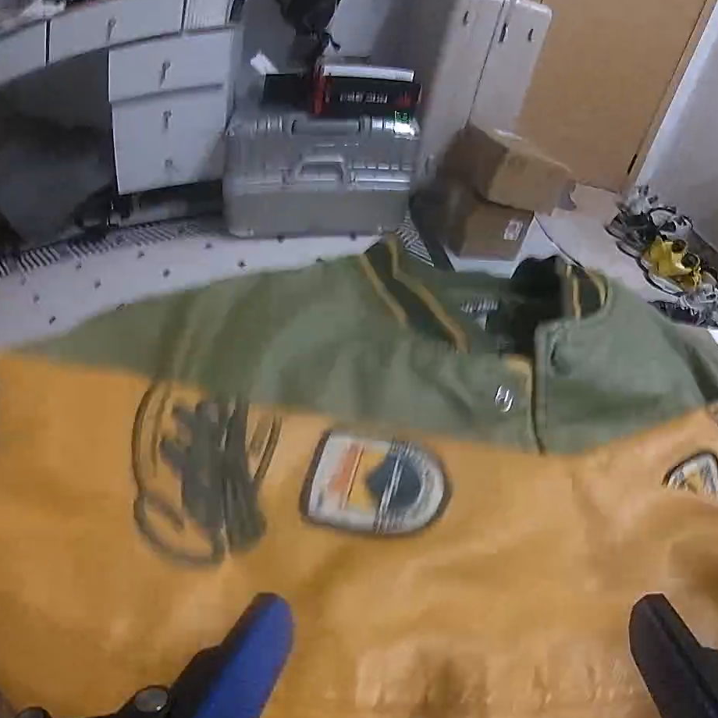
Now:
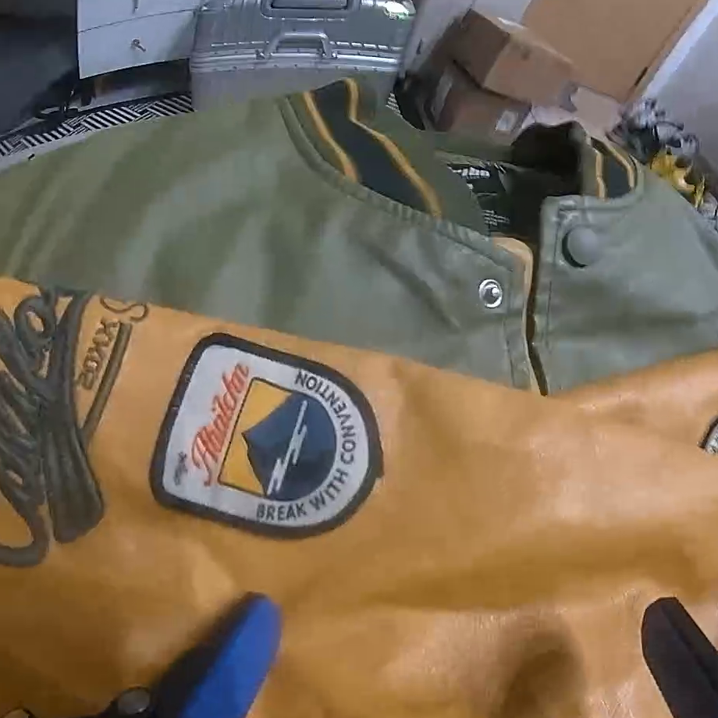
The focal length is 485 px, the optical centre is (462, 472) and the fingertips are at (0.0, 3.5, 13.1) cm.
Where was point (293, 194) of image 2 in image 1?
[367, 337]
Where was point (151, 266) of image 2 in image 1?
[278, 381]
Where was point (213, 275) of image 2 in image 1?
[322, 393]
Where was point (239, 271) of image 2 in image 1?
[338, 386]
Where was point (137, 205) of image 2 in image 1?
[258, 342]
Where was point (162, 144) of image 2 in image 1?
[265, 297]
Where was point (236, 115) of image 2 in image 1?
[314, 275]
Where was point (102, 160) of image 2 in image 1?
[220, 306]
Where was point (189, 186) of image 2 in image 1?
[293, 329]
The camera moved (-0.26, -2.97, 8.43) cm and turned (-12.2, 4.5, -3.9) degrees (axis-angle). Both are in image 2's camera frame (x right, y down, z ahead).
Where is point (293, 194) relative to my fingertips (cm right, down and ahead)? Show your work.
Match in image 1: (367, 337)
Lens distortion: too large to triangulate
Estimated depth ≈ 16.0 cm
Right of the camera ≈ -6.7 cm
Down from the camera ≈ -11.0 cm
Offset = (right, down, depth) - fingertips = (-6.7, -11.0, 16.0) - (0.0, 3.5, 13.1) = (-6.7, -14.5, 2.9) cm
Between the fingers? no
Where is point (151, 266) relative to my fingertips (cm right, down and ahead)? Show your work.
Match in image 1: (278, 381)
Lens distortion: too large to triangulate
Estimated depth ≈ 12.9 cm
Right of the camera ≈ -10.6 cm
Down from the camera ≈ -7.0 cm
Offset = (right, down, depth) - fingertips = (-10.6, -7.0, 12.9) - (0.0, 3.5, 13.1) = (-10.6, -10.5, -0.2) cm
Between the fingers? no
